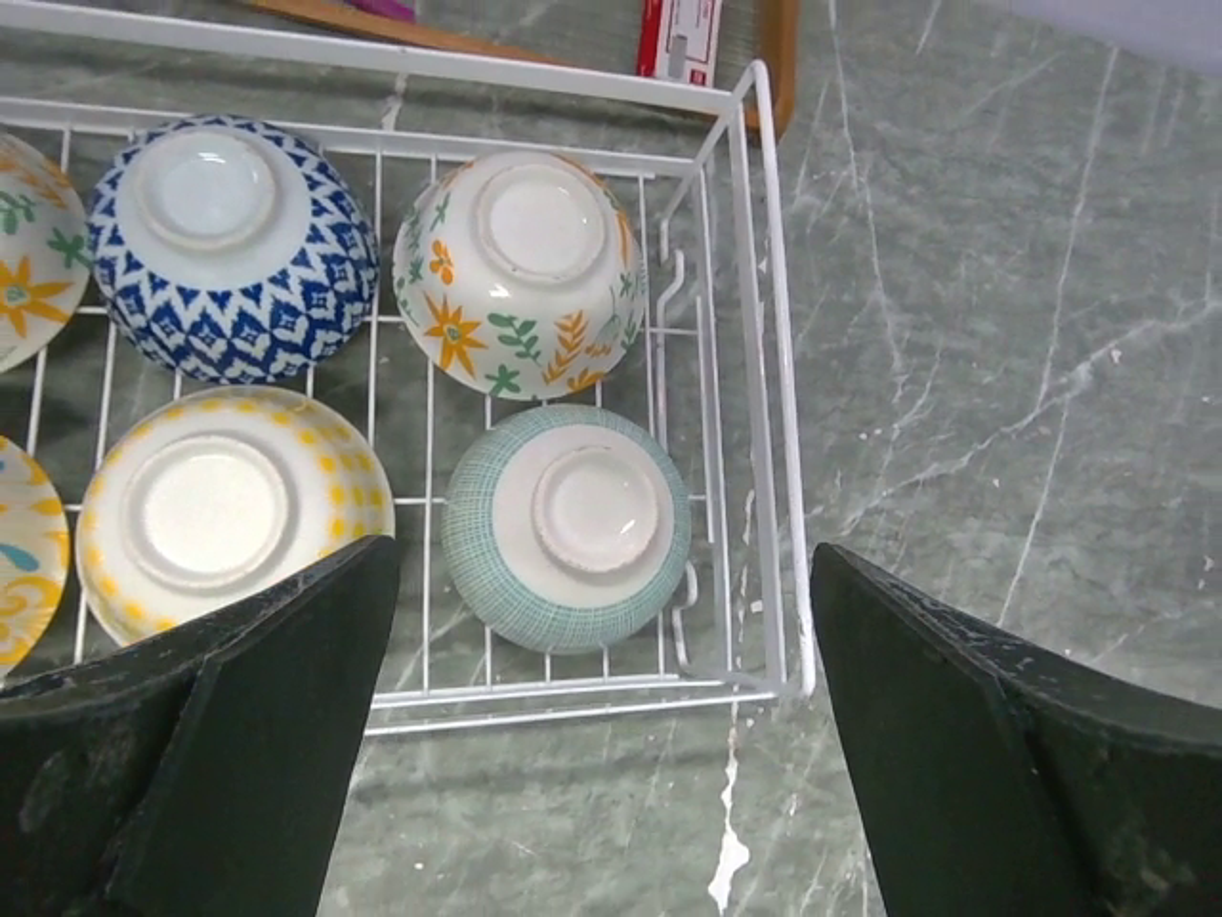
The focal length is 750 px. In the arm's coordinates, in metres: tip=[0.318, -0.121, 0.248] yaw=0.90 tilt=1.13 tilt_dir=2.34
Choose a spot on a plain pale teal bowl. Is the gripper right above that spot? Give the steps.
Plain pale teal bowl: pixel (541, 625)
Where the gripper would land: (518, 601)
Offset right in the picture: about 0.010 m
Offset up in the picture: about -0.008 m
Picture right, in the arm's axes = (cos(yaw), sin(yaw)) = (cos(0.90), sin(0.90)) = (0.622, 0.783)
Picture up, in the arm's axes = (-sin(yaw), cos(yaw)) = (-0.783, 0.622)
Move = offset right * picture right + offset up * picture up = 0.010 * (0.622, 0.783) + (-0.008) * (-0.783, 0.622) = (0.012, 0.003) m
Goal = tip + move = (0.318, -0.121) + (0.012, 0.003) = (0.330, -0.118) m
Distance to move = sqrt(0.012^2 + 0.003^2) = 0.012 m
Lined up (within 0.02 m)? 0.012 < 0.02, so yes
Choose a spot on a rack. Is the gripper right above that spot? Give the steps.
Rack: pixel (728, 644)
Where the gripper would land: (518, 601)
Offset right in the picture: about 0.121 m
Offset up in the picture: about -0.015 m
Picture right, in the arm's axes = (cos(yaw), sin(yaw)) = (cos(0.90), sin(0.90)) = (0.622, 0.783)
Picture up, in the arm's axes = (-sin(yaw), cos(yaw)) = (-0.783, 0.622)
Move = offset right * picture right + offset up * picture up = 0.121 * (0.622, 0.783) + (-0.015) * (-0.783, 0.622) = (0.087, 0.085) m
Goal = tip + move = (0.318, -0.121) + (0.087, 0.085) = (0.405, -0.036) m
Distance to move = sqrt(0.087^2 + 0.085^2) = 0.122 m
Lined up (within 0.02 m)? 0.122 >= 0.02, so no
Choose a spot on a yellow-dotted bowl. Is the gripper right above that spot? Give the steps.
Yellow-dotted bowl: pixel (239, 486)
Where the gripper would land: (518, 601)
Offset right in the picture: about -0.101 m
Offset up in the picture: about 0.037 m
Picture right, in the arm's axes = (cos(yaw), sin(yaw)) = (cos(0.90), sin(0.90)) = (0.622, 0.783)
Picture up, in the arm's axes = (-sin(yaw), cos(yaw)) = (-0.783, 0.622)
Move = offset right * picture right + offset up * picture up = -0.101 * (0.622, 0.783) + 0.037 * (-0.783, 0.622) = (-0.092, -0.056) m
Goal = tip + move = (0.318, -0.121) + (-0.092, -0.056) = (0.226, -0.177) m
Distance to move = sqrt((-0.092)^2 + (-0.056)^2) = 0.108 m
Lined up (within 0.02 m)? 0.108 >= 0.02, so no
